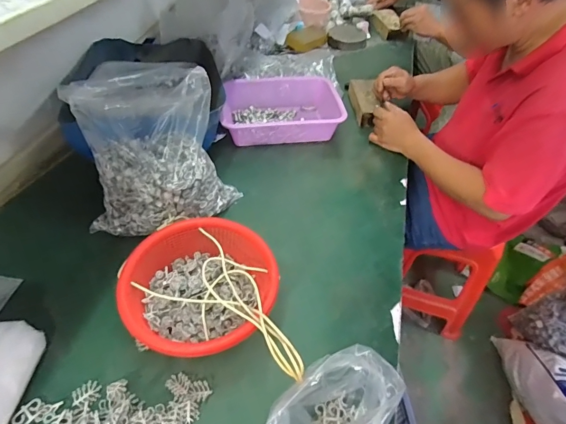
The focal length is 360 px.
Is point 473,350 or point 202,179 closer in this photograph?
point 202,179

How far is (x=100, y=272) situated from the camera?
63.4 centimetres

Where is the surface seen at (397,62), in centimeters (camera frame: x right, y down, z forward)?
(39.5, -51.9, 126.0)

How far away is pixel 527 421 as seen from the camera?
1073mm

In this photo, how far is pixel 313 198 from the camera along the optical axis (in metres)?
0.78

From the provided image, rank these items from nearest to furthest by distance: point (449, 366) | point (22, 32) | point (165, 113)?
point (22, 32) < point (165, 113) < point (449, 366)

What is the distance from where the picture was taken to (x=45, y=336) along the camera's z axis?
54.5cm

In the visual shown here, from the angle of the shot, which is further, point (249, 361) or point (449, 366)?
point (449, 366)

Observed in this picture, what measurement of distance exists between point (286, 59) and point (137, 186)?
0.75m

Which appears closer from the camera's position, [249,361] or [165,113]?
[249,361]

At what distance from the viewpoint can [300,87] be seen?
3.323ft

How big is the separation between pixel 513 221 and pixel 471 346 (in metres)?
0.63

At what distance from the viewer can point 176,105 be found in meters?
0.62

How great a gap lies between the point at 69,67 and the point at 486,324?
1529 mm

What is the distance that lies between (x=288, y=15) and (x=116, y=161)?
2.905 ft

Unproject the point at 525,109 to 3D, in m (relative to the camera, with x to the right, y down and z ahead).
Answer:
(0.482, -0.205, 0.724)

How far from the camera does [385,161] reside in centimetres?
86.1

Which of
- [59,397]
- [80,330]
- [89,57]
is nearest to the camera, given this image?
[59,397]

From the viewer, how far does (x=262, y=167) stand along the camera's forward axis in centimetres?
84.8

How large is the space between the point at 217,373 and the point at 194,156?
1.187ft

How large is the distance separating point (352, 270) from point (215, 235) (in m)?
0.25

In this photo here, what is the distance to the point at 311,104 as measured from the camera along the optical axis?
3.394ft

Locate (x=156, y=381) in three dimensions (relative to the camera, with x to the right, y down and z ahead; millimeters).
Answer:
(-181, 243, 521)
